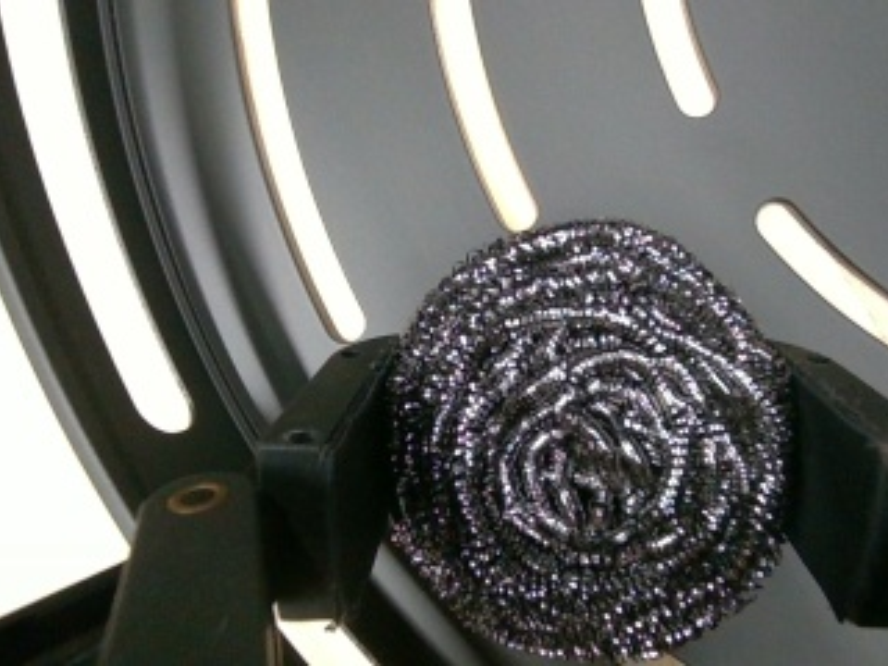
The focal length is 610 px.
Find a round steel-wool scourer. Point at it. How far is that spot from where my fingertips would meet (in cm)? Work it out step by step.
Where the fingertips would meet: at (562, 367), depth ≈ 11.2 cm
Round steel-wool scourer: at (592, 412), depth ≈ 6.7 cm
Forward = object depth − fingertip depth = 6.7 − 11.2 = -4.5 cm
Right of the fingertips ≈ 0.0 cm
Down from the fingertips ≈ 0.2 cm
Straight-line distance = √(forward² + right² + down²) = √((-4.5)² + 0.0² + 0.2²) = 4.5 cm
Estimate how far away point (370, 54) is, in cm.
12.0
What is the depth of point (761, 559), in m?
0.070
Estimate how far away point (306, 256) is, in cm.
12.2
